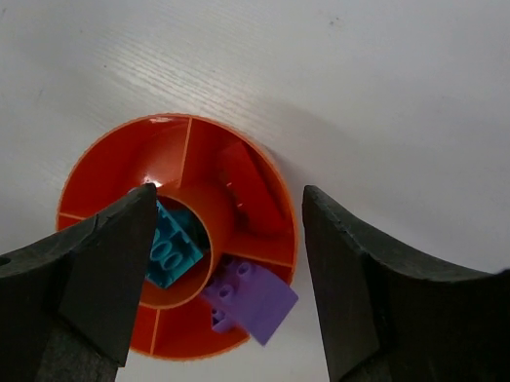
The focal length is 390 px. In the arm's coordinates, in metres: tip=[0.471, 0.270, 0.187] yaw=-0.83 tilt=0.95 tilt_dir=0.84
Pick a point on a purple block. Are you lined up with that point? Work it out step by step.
Purple block: at (252, 298)
Where the gripper would land, going straight down: (252, 186)
Error right in the picture ≈ 0.001 m
Error up in the picture ≈ -0.059 m
Picture right, in the arm's axes = (cos(yaw), sin(yaw)) = (cos(-0.83), sin(-0.83)) = (0.675, -0.738)
Picture up, in the arm's axes = (-sin(yaw), cos(yaw)) = (0.738, 0.675)
Move = error right × picture right + error up × picture up = 0.001 × (0.675, -0.738) + (-0.059) × (0.738, 0.675) = (-0.043, -0.041) m
New position = tip + move = (0.471, 0.270) + (-0.043, -0.041) = (0.428, 0.229) m
Distance to move = √((-0.043)² + (-0.041)²) = 0.059 m
Lined up (within 0.02 m)? 0.059 ≥ 0.02, so no
